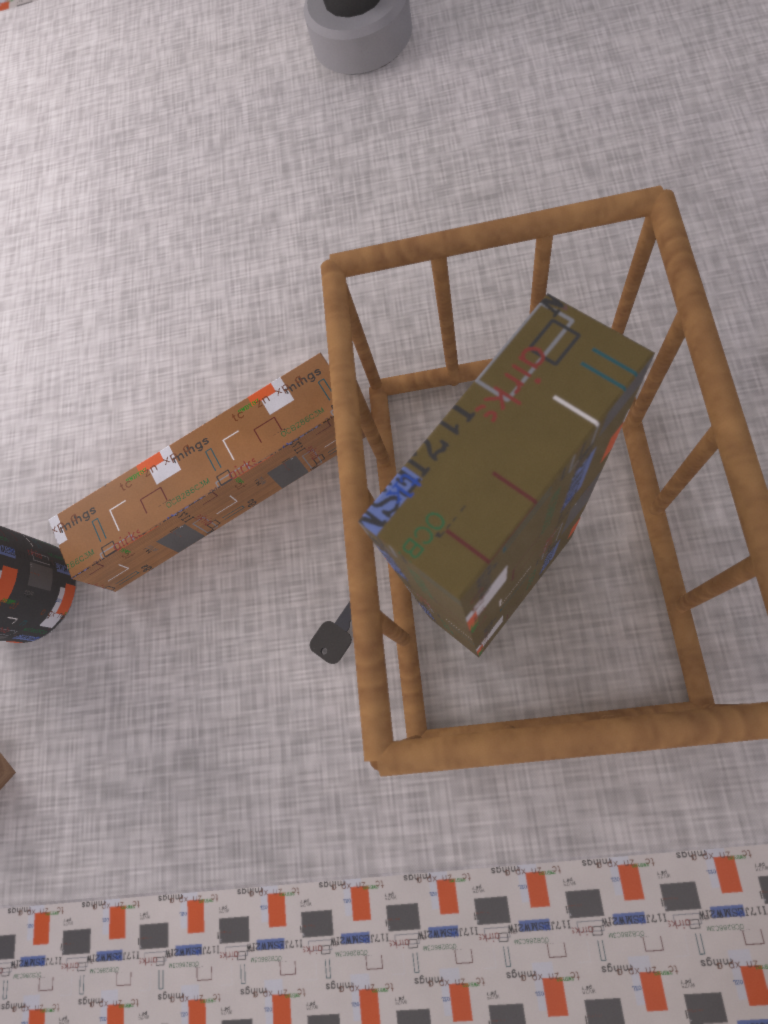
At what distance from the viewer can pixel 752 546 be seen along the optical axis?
22.5cm

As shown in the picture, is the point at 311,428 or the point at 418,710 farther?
the point at 311,428

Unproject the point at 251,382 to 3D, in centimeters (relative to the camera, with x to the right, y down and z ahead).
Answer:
(-9.2, -8.9, 43.3)

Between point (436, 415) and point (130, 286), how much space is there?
10.32 inches

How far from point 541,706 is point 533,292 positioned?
8.68 inches

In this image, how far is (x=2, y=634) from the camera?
37.0cm

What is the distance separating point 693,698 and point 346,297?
0.263 meters

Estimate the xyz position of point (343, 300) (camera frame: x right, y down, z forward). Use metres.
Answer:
(-0.018, -0.096, 0.283)

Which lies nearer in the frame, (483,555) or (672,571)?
(483,555)

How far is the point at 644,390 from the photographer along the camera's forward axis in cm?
32.6

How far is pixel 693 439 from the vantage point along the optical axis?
0.370 meters

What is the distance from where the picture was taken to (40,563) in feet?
1.233

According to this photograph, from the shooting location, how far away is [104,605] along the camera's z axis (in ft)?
1.320

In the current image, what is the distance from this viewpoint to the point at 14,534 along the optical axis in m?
0.370

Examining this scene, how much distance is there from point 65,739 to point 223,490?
181 millimetres

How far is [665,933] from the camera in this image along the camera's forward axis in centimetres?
104.1

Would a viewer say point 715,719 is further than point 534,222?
No

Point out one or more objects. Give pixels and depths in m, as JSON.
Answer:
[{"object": "box", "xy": [201, 480], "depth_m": 0.365}]
